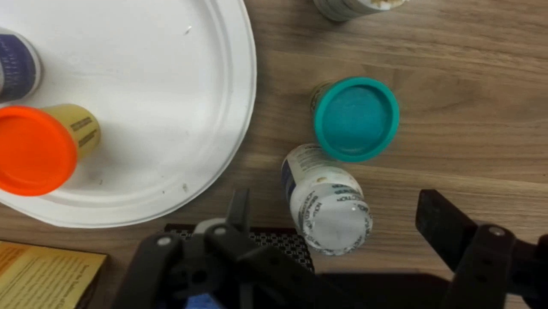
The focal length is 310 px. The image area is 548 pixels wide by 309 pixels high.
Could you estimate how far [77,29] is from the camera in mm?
203

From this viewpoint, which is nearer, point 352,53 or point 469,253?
point 469,253

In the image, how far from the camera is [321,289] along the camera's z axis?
7.8 cm

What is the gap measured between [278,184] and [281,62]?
0.312ft

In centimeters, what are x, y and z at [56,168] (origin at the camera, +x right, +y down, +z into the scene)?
(-12.4, 0.7, 17.8)

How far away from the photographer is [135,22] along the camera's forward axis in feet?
0.671

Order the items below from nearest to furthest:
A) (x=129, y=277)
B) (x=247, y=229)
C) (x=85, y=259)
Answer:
(x=129, y=277) < (x=247, y=229) < (x=85, y=259)

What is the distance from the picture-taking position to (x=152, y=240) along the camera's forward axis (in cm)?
10.6

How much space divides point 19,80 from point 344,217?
207 mm

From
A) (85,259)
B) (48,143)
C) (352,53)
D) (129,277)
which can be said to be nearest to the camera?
(129,277)

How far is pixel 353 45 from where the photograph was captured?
0.734 feet

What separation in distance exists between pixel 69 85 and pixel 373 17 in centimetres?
21.5

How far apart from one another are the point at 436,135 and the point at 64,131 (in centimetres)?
25.9

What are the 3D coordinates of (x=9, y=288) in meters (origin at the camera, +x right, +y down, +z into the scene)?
(-0.176, 0.087, 0.208)

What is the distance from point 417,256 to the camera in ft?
0.957

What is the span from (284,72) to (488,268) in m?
0.173

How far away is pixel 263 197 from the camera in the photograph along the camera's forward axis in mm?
256

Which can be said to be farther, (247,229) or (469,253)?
(247,229)

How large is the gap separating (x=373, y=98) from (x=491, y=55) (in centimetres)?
12.2

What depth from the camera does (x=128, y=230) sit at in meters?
0.256

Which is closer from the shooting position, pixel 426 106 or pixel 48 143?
pixel 48 143

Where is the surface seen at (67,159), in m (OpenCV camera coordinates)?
(-0.117, 0.002, 0.177)

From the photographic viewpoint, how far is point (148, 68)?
0.215 metres
